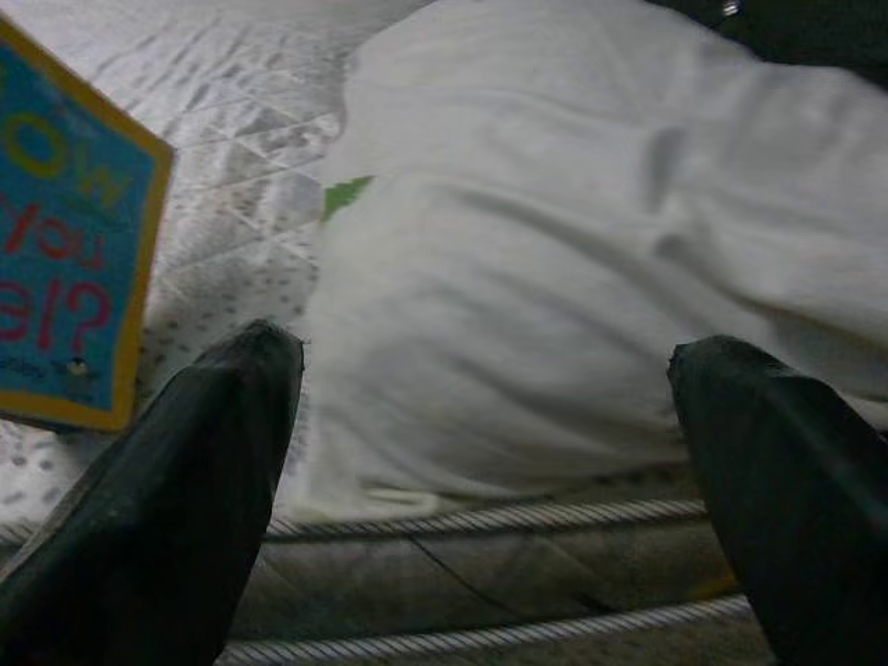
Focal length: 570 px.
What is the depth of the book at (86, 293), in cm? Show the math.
Real span ~ 19.5 cm
Edges: (86, 83), (86, 426)
Apparent span = 426 - 83 = 343 px
Depth = focal length * real span / apparent span = 570 * 19.5 / 343 = 32.4 cm
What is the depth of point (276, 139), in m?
0.626
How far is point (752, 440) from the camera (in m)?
0.077
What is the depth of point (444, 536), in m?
0.264
